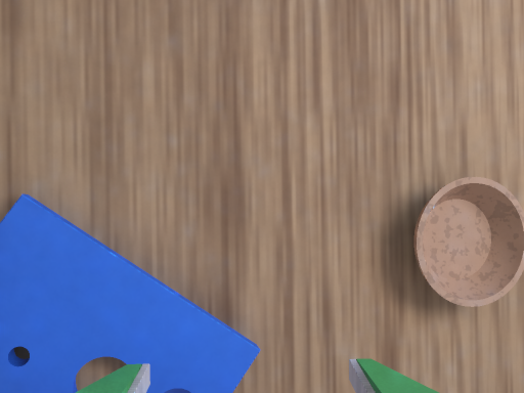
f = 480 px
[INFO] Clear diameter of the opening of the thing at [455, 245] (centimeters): 6
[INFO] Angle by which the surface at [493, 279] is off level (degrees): 61
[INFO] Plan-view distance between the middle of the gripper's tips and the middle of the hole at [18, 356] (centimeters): 8
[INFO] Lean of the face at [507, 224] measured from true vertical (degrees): 30
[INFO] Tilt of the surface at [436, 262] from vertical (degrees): 90
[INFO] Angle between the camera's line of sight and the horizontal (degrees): 77
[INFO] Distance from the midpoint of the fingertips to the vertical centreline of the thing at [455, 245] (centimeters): 12
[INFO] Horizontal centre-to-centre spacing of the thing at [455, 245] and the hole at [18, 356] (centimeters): 20
